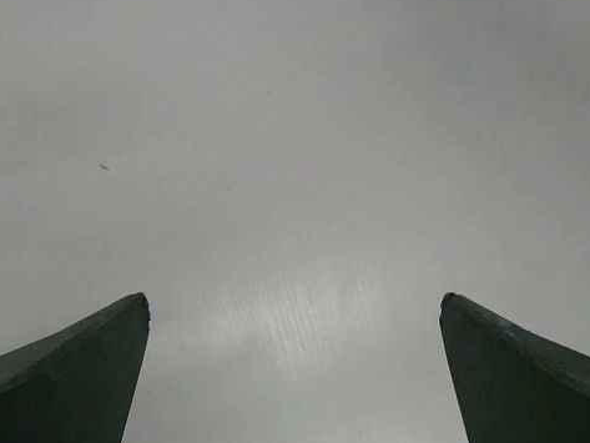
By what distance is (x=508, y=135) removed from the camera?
0.428 m

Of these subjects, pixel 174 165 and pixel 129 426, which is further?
pixel 174 165

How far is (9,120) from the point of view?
33.5cm

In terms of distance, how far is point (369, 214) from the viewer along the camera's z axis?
0.380m

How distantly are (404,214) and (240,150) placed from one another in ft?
0.449

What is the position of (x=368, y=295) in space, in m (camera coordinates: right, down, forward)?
(0.055, 0.055, 0.364)

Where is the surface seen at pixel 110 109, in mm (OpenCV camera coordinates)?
(-131, -79, 353)

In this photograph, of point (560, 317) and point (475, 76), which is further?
point (475, 76)

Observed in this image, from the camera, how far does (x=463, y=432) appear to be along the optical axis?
1.165ft

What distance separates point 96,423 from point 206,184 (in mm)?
257

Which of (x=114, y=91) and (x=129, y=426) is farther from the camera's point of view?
(x=114, y=91)

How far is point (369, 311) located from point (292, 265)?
67 millimetres

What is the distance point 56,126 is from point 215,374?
202 millimetres

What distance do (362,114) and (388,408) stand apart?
0.228 metres

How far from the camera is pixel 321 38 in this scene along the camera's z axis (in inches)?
16.03

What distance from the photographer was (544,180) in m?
0.426

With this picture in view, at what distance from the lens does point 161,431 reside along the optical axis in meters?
0.309

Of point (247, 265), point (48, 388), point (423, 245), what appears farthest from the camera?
point (423, 245)

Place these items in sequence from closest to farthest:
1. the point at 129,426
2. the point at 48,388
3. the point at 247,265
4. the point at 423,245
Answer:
the point at 48,388
the point at 129,426
the point at 247,265
the point at 423,245

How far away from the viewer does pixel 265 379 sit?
0.332 meters

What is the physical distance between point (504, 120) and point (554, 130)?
0.170 feet

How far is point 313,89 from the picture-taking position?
1.294ft

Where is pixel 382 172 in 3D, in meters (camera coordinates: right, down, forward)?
(0.069, -0.038, 0.391)
